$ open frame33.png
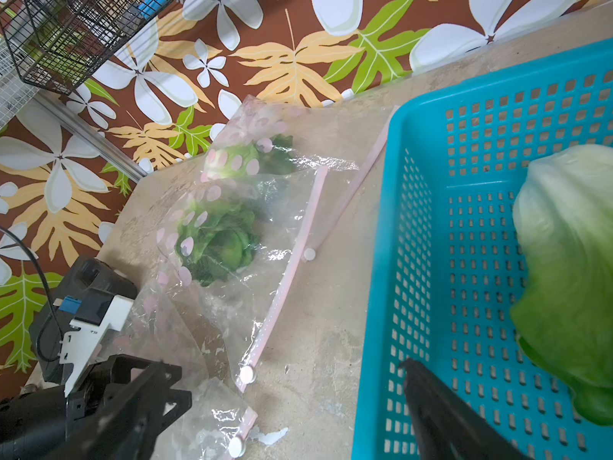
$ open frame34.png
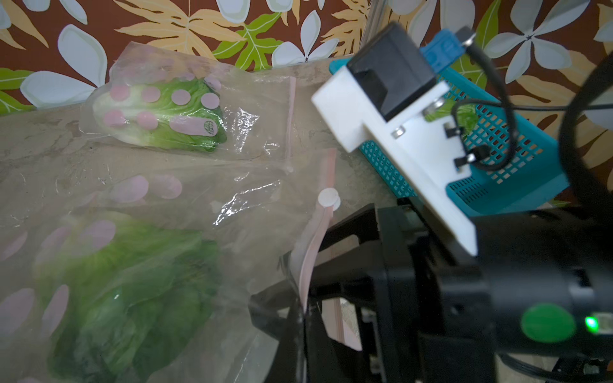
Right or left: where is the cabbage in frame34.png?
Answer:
left
